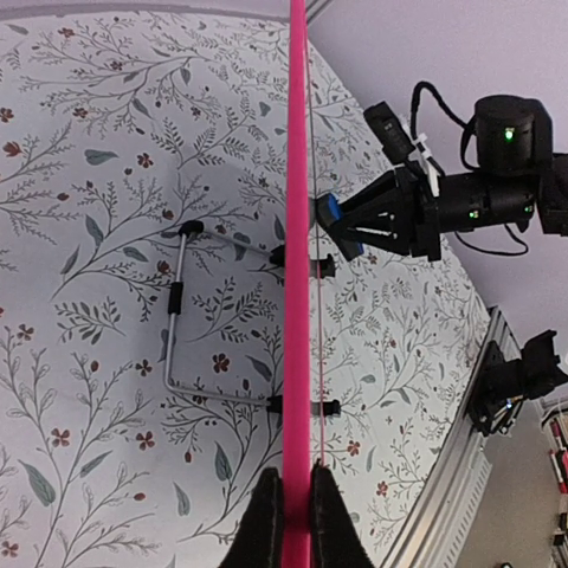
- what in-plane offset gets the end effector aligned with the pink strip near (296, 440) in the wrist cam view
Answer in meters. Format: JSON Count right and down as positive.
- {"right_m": 0.000, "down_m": -0.017}
